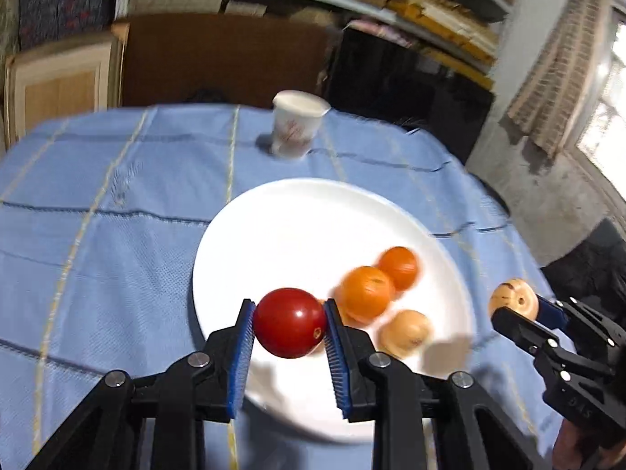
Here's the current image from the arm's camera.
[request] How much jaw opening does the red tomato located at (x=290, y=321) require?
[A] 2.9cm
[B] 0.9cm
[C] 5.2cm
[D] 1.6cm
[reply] A
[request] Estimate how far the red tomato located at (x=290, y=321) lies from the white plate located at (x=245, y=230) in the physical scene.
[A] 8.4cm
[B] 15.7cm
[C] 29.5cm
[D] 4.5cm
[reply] B
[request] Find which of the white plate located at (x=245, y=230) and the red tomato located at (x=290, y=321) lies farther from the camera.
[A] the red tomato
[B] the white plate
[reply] B
